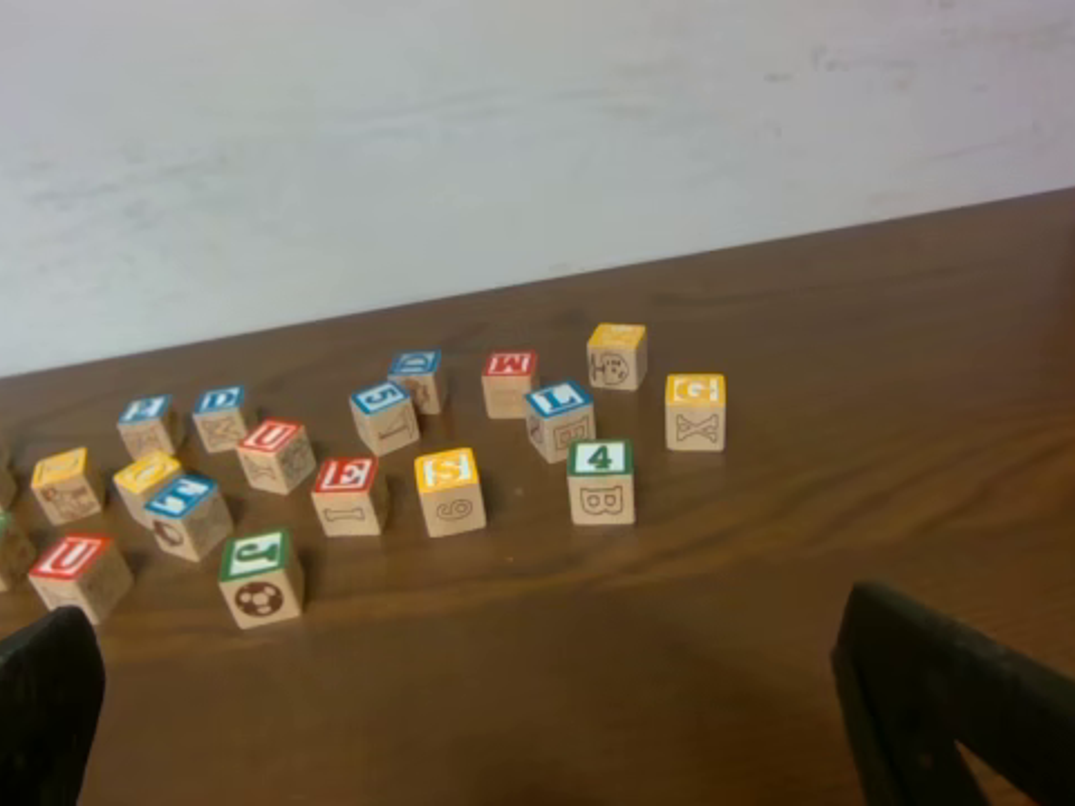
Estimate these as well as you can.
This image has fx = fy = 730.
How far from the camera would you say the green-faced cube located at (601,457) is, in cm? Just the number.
34.9

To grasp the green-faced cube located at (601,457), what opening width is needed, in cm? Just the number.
2.9

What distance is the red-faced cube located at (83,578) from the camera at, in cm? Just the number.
34.3

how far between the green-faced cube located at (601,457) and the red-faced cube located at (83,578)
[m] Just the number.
0.253

